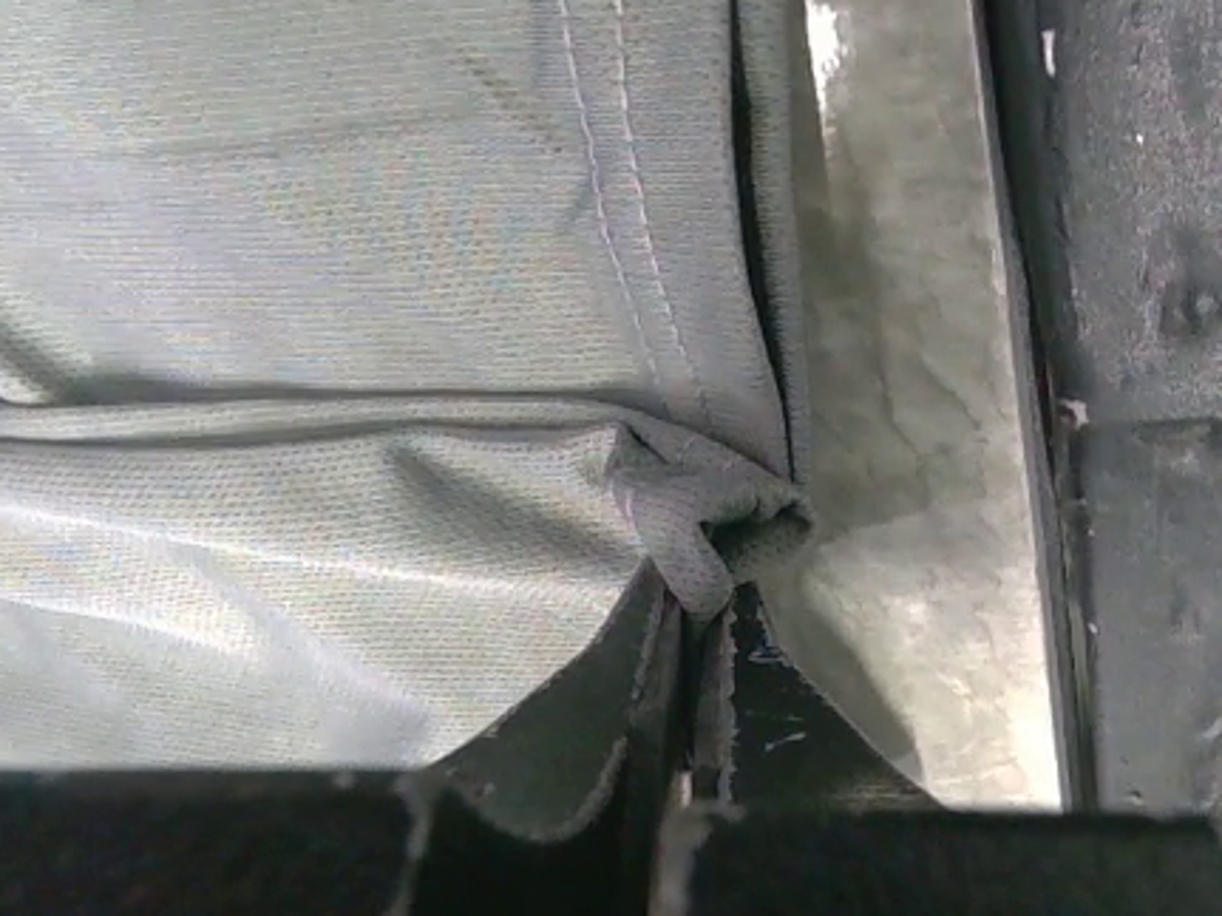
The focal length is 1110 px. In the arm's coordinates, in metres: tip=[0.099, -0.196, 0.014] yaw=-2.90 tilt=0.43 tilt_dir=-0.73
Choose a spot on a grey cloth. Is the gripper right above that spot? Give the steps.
Grey cloth: at (324, 299)
Where the gripper would land: (718, 572)
Gap right in the picture: about -0.052 m
Gap up in the picture: about 0.035 m
Picture right, in the arm's axes = (cos(yaw), sin(yaw)) = (cos(-2.90), sin(-2.90)) = (-0.971, -0.239)
Picture up, in the arm's axes = (-sin(yaw), cos(yaw)) = (0.239, -0.971)
Move = gap right * picture right + gap up * picture up = -0.052 * (-0.971, -0.239) + 0.035 * (0.239, -0.971) = (0.059, -0.022) m
New position = tip + move = (0.099, -0.196) + (0.059, -0.022) = (0.158, -0.218) m
Distance to move = sqrt(0.059^2 + (-0.022)^2) = 0.063 m
Lined up (within 0.02 m)? 0.063 >= 0.02, so no
